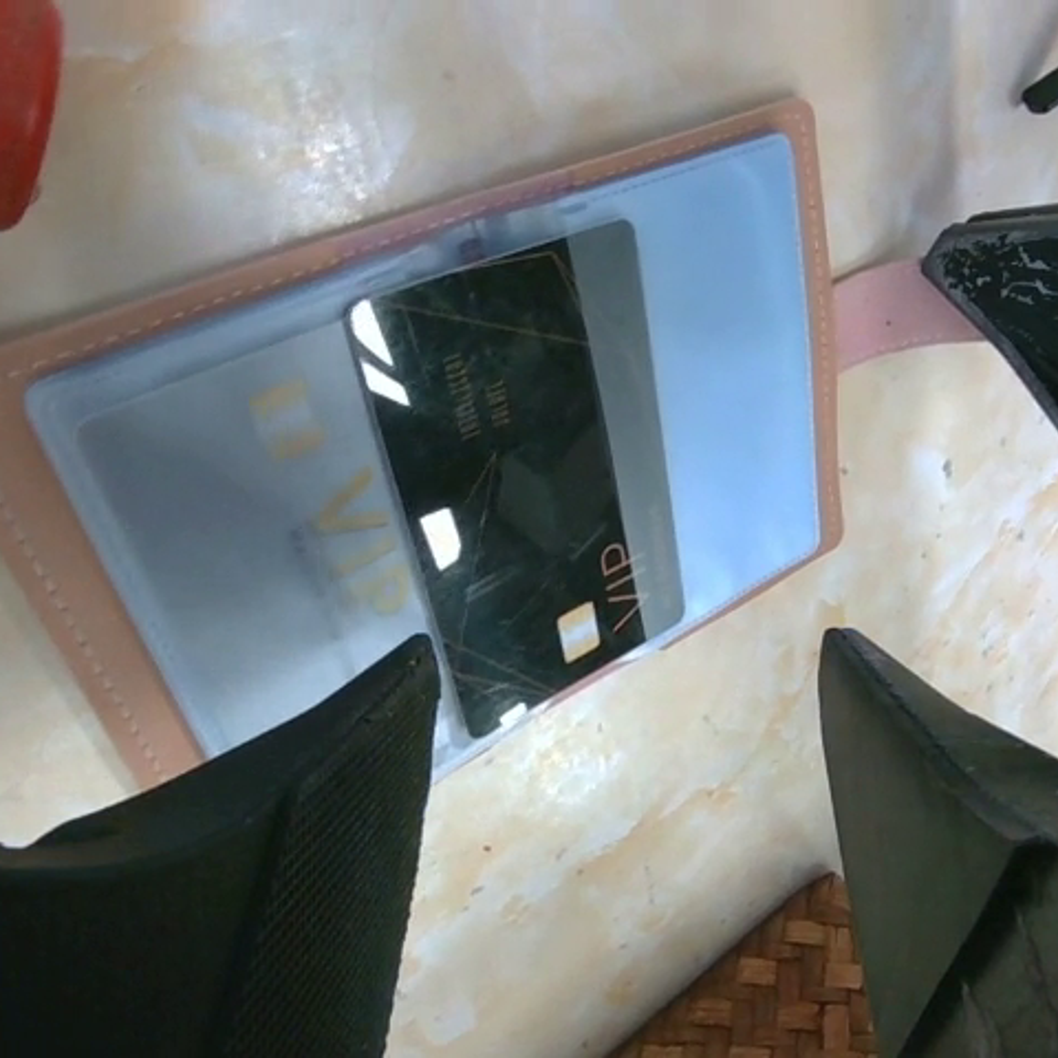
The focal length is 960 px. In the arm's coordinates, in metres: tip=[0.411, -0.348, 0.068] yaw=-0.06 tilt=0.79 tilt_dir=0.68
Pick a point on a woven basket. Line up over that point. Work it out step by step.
Woven basket: pixel (779, 1003)
Where the gripper would land: (520, 579)
Error right in the picture ≈ 0.075 m
Error up in the picture ≈ -0.151 m
Picture right, in the arm's axes = (cos(yaw), sin(yaw)) = (cos(-0.06), sin(-0.06)) = (0.998, -0.060)
Picture up, in the arm's axes = (-sin(yaw), cos(yaw)) = (0.060, 0.998)
Move = error right * picture right + error up * picture up = 0.075 * (0.998, -0.060) + (-0.151) * (0.060, 0.998) = (0.066, -0.155) m
Target = tip + move = (0.411, -0.348) + (0.066, -0.155) = (0.477, -0.503) m
Distance to move = sqrt(0.066^2 + (-0.155)^2) = 0.168 m
Lined up before the move (within 0.02 m)? 0.168 >= 0.02, so no
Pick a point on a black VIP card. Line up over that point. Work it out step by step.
Black VIP card: pixel (472, 353)
Where the gripper would land: (520, 579)
Error right in the picture ≈ -0.009 m
Error up in the picture ≈ 0.043 m
Picture right, in the arm's axes = (cos(yaw), sin(yaw)) = (cos(-0.06), sin(-0.06)) = (0.998, -0.060)
Picture up, in the arm's axes = (-sin(yaw), cos(yaw)) = (0.060, 0.998)
Move = error right * picture right + error up * picture up = -0.009 * (0.998, -0.060) + 0.043 * (0.060, 0.998) = (-0.006, 0.043) m
Target = tip + move = (0.411, -0.348) + (-0.006, 0.043) = (0.405, -0.305) m
Distance to move = sqrt((-0.006)^2 + 0.043^2) = 0.043 m
Lined up before the move (within 0.02 m)? 0.043 >= 0.02, so no
